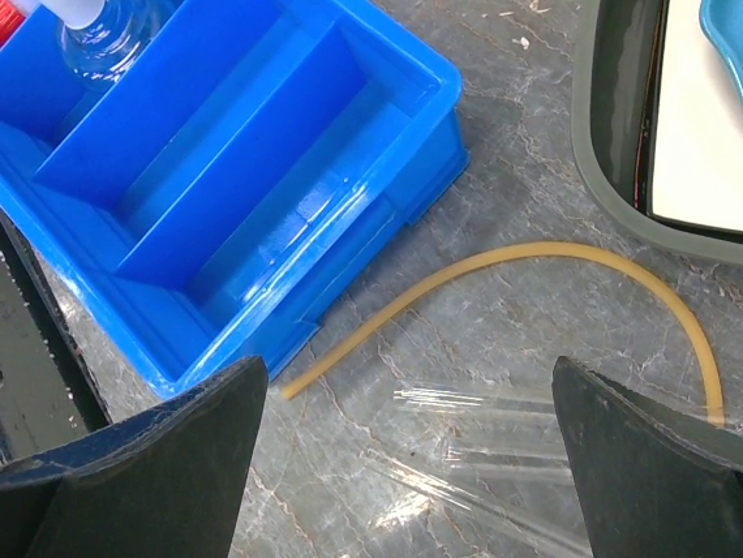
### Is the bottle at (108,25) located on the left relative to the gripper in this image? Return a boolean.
True

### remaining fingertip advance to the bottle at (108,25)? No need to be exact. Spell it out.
Twenty-three centimetres.

